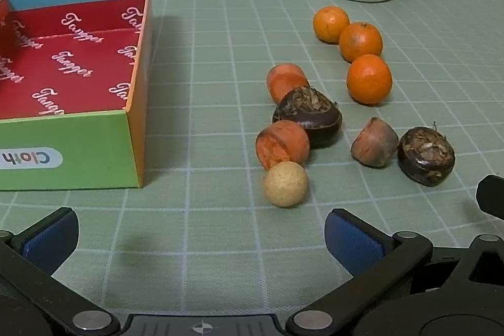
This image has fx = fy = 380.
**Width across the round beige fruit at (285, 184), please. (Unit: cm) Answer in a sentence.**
Width-wise, the round beige fruit at (285, 184) comes in at 2.5 centimeters.

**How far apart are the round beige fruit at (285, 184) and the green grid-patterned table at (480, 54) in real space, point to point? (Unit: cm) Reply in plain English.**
Straight-line distance, the round beige fruit at (285, 184) to the green grid-patterned table at (480, 54): 34.8 centimeters.

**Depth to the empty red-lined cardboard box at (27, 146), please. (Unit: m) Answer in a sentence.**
Seen from the camera, the empty red-lined cardboard box at (27, 146) lies at a depth of 0.191 meters.

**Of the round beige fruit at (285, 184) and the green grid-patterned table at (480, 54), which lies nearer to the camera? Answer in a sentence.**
Weighing the round beige fruit at (285, 184) against the green grid-patterned table at (480, 54) for camera distance, the nearer is the round beige fruit.

